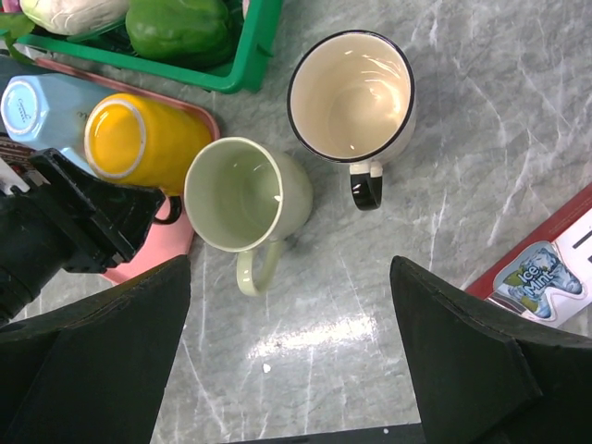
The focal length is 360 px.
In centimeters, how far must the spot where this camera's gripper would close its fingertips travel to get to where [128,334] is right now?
6.8

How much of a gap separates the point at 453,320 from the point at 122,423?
0.089m

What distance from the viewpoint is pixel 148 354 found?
0.109 m

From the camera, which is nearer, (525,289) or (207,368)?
(525,289)

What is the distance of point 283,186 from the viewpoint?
0.869 feet

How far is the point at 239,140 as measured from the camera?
0.273 meters

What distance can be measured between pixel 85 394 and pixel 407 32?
13.36 inches

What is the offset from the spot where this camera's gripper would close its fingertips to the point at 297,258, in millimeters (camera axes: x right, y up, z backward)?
(0, -19, -208)

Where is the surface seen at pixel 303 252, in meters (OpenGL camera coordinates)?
(0.001, -0.032, -0.355)

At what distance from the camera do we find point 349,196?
337mm

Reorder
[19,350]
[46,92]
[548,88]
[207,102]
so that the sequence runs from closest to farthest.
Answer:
[19,350], [548,88], [46,92], [207,102]

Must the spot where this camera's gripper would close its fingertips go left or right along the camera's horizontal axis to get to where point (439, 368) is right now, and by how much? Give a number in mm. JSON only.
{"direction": "right", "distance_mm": 41}

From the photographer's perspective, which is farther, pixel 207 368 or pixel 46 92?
pixel 207 368

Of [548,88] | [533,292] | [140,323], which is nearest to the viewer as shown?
[140,323]

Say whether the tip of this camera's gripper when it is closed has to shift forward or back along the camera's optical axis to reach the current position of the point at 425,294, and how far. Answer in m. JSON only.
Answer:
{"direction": "back", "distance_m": 0.043}

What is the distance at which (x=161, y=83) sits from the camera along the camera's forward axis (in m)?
0.402

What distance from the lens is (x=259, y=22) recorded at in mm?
300

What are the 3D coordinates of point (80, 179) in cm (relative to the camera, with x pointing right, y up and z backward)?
(-16.2, 2.9, -26.2)

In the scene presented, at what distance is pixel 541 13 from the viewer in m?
0.281

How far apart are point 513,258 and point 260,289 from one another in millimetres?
199

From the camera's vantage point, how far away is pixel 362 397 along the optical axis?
0.341 m

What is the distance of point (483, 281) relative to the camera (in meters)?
0.290

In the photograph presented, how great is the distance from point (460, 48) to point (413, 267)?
256 millimetres

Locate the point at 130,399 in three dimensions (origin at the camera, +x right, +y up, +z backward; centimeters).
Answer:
(-4.7, -4.9, -9.9)

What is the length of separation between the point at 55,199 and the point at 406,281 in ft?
0.826

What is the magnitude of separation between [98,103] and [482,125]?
1.154ft
